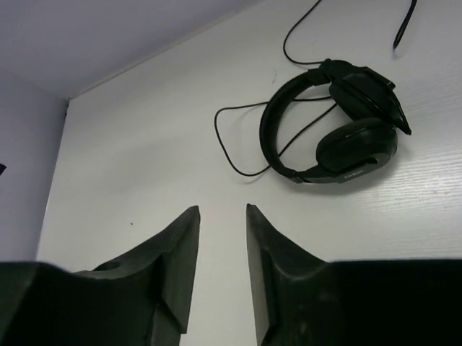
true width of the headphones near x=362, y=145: 18 cm
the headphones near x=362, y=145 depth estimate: 30 cm
